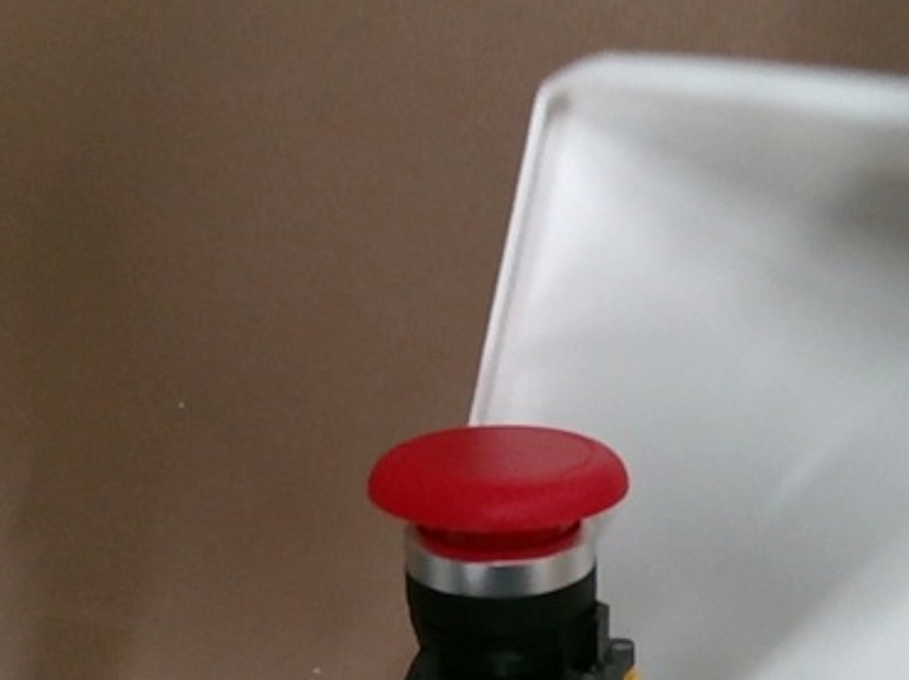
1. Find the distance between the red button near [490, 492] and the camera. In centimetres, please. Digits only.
13.3
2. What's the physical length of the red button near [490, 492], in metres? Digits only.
0.037
